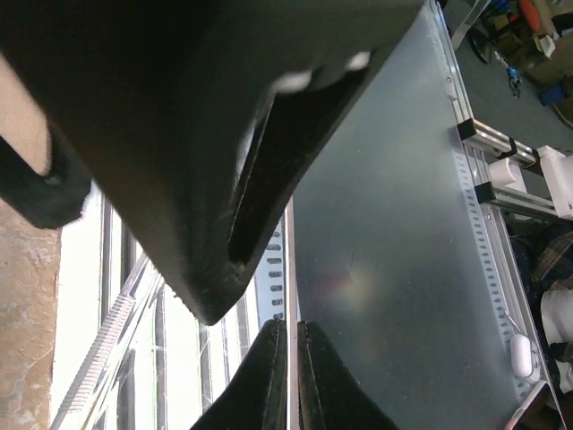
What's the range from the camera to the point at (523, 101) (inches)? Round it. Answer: 140 inches.
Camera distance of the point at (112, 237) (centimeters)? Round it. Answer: 22 centimeters.
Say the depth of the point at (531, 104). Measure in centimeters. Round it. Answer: 369 centimeters.
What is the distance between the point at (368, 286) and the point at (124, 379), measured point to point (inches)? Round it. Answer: 9 inches.
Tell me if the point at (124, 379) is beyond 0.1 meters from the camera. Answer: Yes.
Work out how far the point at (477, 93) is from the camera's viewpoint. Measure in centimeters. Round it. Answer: 288 centimeters.
